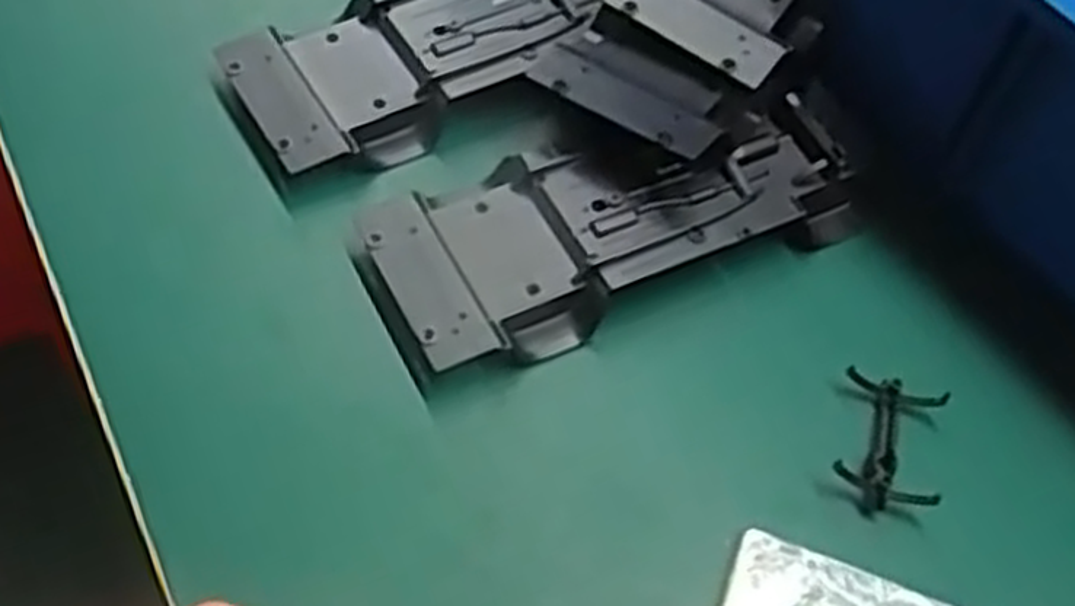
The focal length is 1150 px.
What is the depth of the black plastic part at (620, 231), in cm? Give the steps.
Opposite edges: (379, 314), (842, 149)
Actual span ≈ 18.0 cm
Span in pixels = √((842 - 379)² + (314 - 149)²) = 492 px
Distance from the camera = focal length × actual span / span in pixels = 1150 × 18.0 / 492 = 42.1 cm
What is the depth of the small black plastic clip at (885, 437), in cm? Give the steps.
Opposite edges: (883, 380), (883, 510)
Actual span ≈ 4.4 cm
Span in pixels = 510 - 380 = 130 px
Distance from the camera = focal length × actual span / span in pixels = 1150 × 4.4 / 130 = 38.9 cm
